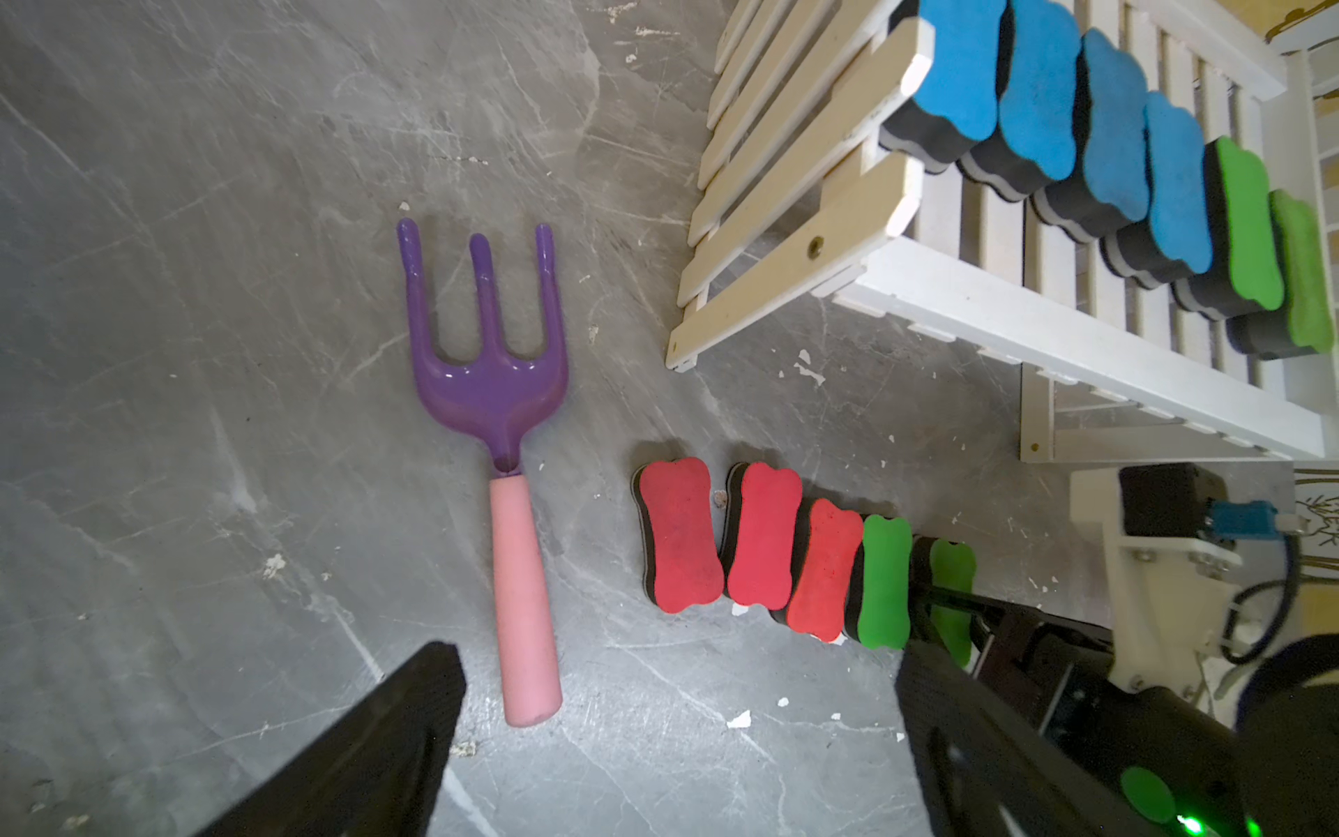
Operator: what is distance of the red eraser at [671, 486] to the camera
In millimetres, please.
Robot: It's about 241 millimetres away.
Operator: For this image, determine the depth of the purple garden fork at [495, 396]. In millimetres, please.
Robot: Close to 228 millimetres.
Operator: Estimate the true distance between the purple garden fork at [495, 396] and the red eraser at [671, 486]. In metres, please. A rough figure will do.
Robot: About 0.10 metres.
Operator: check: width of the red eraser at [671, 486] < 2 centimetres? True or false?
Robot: False
